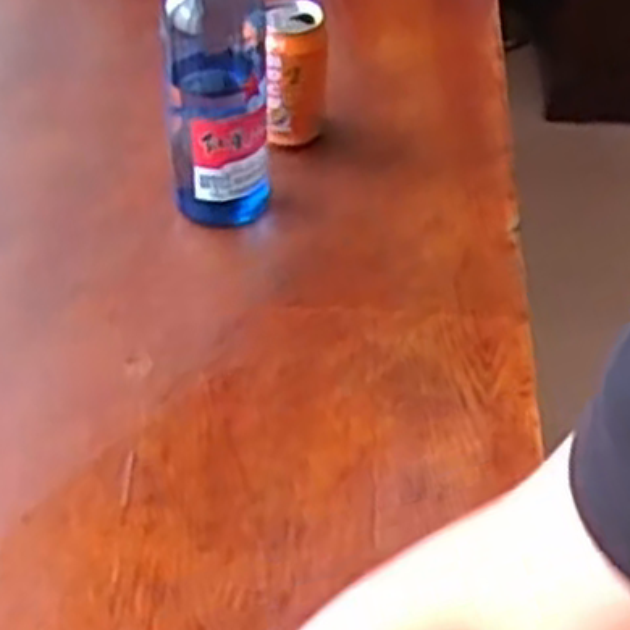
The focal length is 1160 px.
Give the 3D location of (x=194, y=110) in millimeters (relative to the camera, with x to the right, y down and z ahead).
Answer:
(-88, -149, 841)

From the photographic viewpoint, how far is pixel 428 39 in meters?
1.112

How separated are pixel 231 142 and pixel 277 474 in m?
0.262

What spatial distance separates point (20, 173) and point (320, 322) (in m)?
0.308

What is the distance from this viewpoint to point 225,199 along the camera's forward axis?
90.0cm

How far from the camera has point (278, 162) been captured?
3.168ft

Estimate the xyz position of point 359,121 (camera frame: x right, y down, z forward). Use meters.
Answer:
(0.039, -0.171, 1.025)

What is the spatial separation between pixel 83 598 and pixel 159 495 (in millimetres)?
80

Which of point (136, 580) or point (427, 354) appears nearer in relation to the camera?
point (136, 580)

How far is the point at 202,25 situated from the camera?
0.815 meters

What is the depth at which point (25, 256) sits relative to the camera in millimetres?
899

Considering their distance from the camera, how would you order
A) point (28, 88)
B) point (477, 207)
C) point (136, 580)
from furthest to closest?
1. point (28, 88)
2. point (477, 207)
3. point (136, 580)

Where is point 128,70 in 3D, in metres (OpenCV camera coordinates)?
(-0.186, -0.244, 1.141)

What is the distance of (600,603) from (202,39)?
62.2 cm

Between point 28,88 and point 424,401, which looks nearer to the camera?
point 424,401

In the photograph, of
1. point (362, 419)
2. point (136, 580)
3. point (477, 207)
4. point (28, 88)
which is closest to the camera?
point (136, 580)

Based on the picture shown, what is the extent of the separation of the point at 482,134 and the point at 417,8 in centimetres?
20.8

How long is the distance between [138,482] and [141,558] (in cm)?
5.5

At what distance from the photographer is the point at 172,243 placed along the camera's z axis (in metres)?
0.894

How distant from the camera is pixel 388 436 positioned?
0.756 metres

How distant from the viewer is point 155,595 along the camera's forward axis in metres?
0.680

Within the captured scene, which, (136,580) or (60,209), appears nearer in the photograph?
(136,580)

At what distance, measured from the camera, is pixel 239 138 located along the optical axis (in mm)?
870
